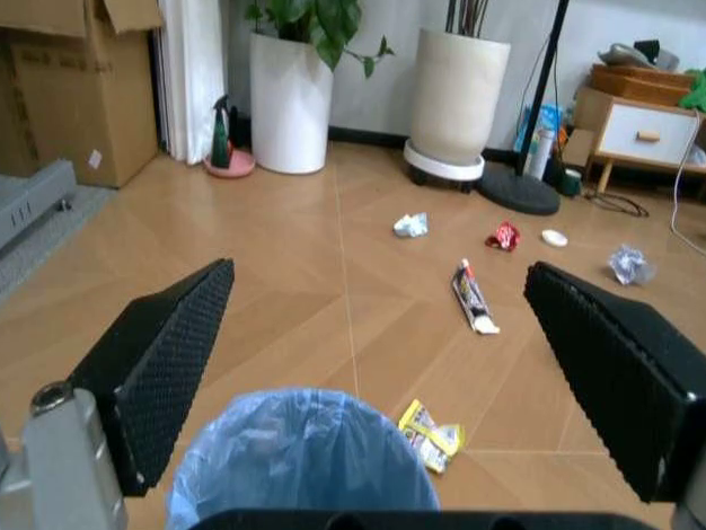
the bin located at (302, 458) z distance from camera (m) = 0.44
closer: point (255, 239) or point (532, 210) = point (255, 239)
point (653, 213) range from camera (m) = 1.93
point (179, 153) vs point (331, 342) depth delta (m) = 0.65
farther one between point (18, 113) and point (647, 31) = point (647, 31)
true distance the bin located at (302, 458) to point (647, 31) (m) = 2.64
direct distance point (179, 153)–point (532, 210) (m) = 1.56
